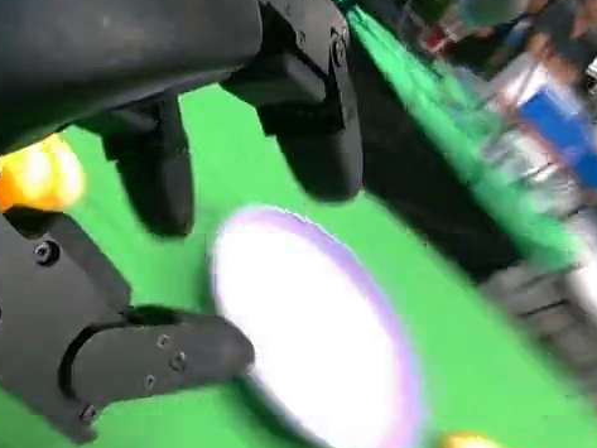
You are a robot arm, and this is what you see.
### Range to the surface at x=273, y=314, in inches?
13.6

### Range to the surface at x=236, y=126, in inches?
20.3

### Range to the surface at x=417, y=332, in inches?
20.0

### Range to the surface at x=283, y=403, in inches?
10.9

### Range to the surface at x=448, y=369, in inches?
19.9

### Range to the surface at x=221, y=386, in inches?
11.2

